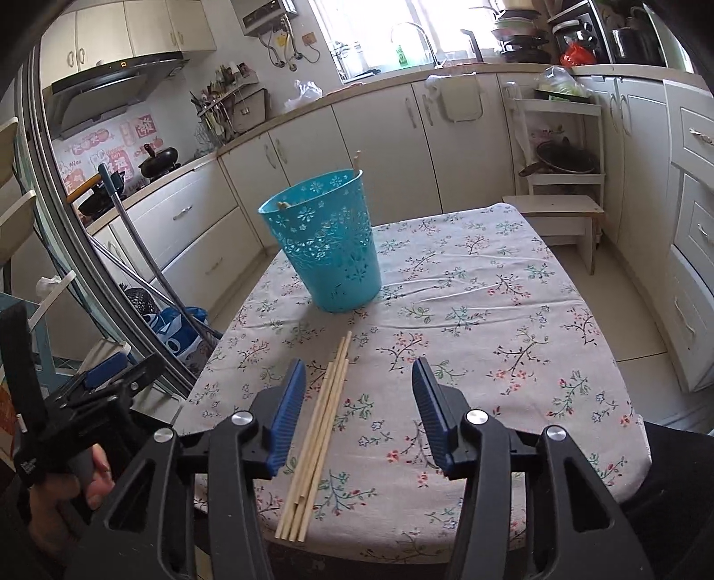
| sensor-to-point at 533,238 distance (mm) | 352 |
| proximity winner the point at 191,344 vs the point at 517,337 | point at 517,337 |
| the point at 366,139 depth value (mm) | 1105 |
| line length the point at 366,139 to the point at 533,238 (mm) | 1011 |
